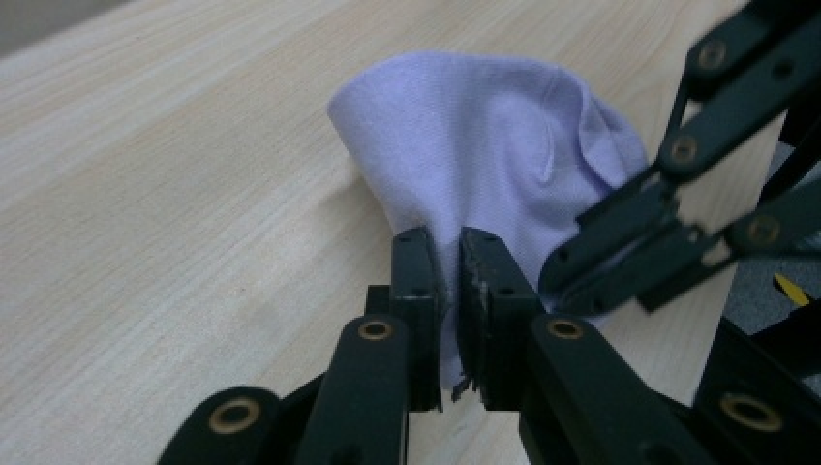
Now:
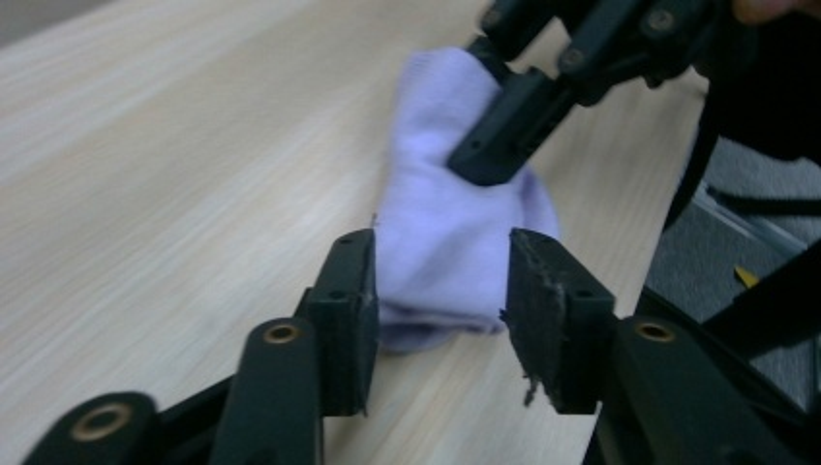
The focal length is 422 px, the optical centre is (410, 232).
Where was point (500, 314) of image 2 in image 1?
moved
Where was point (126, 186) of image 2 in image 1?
[192, 180]
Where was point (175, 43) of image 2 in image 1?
[238, 28]
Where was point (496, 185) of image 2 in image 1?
moved
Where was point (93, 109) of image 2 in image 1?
[159, 97]
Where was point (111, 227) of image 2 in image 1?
[178, 223]
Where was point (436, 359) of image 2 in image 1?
hidden
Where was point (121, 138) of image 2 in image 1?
[186, 128]
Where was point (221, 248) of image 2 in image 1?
[288, 250]
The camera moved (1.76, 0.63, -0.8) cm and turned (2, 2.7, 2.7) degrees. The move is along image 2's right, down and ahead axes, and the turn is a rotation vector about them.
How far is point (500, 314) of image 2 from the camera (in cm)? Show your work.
In image 1: it moved, so can't triangulate
Depth by eye ≈ 12.2 cm
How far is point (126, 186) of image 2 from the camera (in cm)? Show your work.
In image 1: (192, 180)
Lens distortion: small
Without the rotation = (192, 180) rotated by (-2, -2.7, -2.7) degrees = (165, 205)
Disparity in x = 165 - 126 = 39 px
Pixels from centre = 165 - 410 = -245 px
Depth = (focal length * move right - pixels from centre * move ahead) / disparity = (422 * 1.76 - (-245) * (-0.8)) / 39 = (742.72 - 196) / 39 = 546.72 / 39 = 14.0 cm
